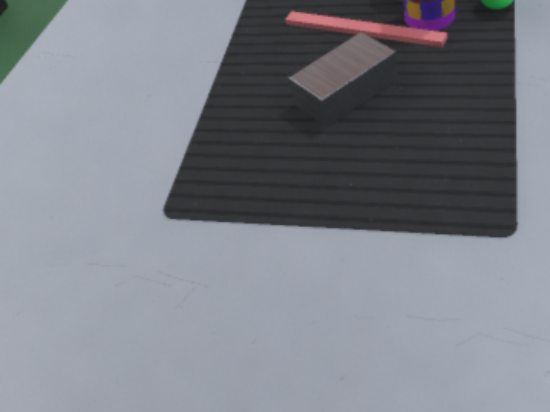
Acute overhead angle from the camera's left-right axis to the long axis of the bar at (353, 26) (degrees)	27°
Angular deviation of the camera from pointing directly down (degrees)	42°
